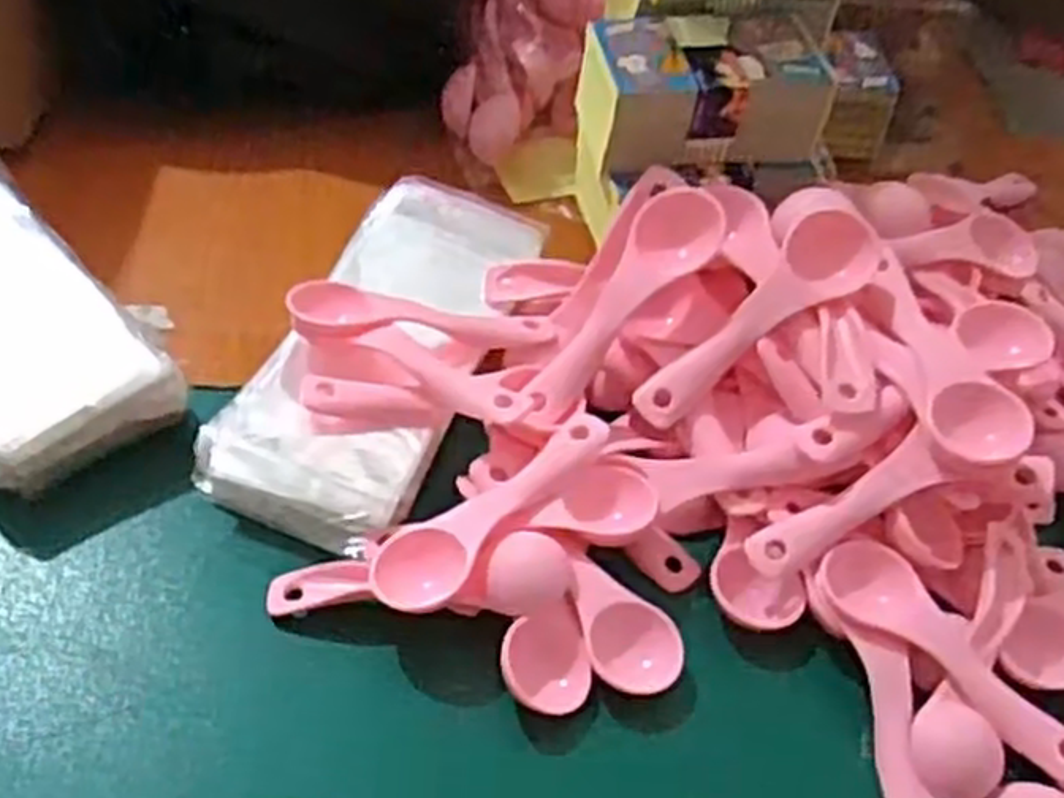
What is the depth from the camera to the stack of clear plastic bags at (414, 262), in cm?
48.5
